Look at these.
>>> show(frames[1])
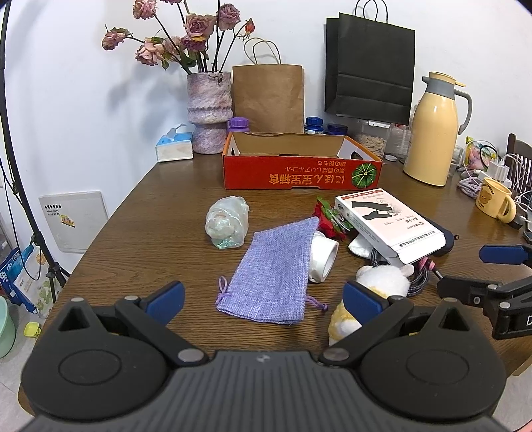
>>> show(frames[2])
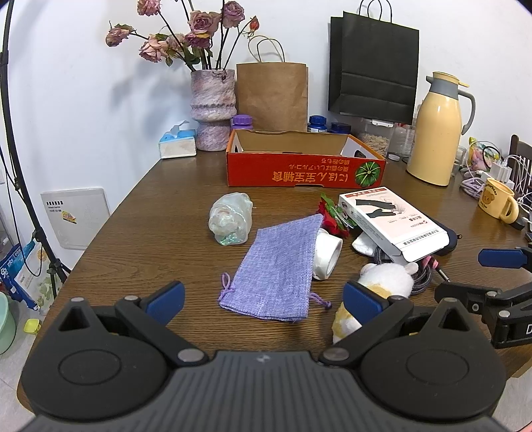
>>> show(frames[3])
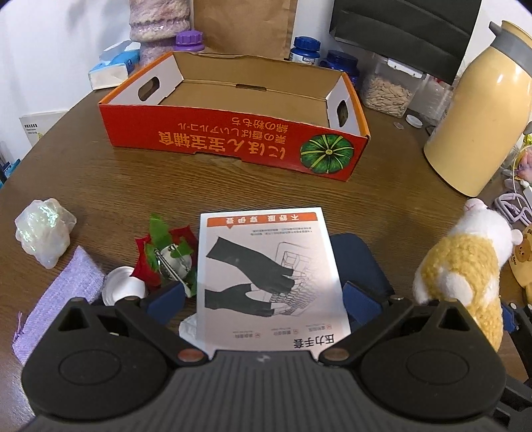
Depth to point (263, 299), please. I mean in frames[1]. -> Estimated at 9.7 inches.
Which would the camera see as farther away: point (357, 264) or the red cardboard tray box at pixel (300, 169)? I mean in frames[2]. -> The red cardboard tray box at pixel (300, 169) is the farther one.
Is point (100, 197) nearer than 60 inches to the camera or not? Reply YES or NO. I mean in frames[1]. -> YES
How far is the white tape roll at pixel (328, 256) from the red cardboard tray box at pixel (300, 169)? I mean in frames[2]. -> I'd say 9.9 inches.
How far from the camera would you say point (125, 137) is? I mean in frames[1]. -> Point (125, 137) sits about 29.3 inches away.
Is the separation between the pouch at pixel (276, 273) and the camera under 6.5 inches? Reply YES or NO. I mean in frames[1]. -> NO
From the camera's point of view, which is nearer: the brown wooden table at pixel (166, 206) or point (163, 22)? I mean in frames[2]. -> The brown wooden table at pixel (166, 206) is closest.
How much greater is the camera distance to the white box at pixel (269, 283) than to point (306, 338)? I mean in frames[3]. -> My estimate is 0.8 inches.
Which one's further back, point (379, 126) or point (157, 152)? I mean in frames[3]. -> Point (379, 126), I'd say.
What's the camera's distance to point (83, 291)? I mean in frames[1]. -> It's about 9.6 inches away.
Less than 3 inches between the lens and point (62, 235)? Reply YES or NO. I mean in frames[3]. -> NO
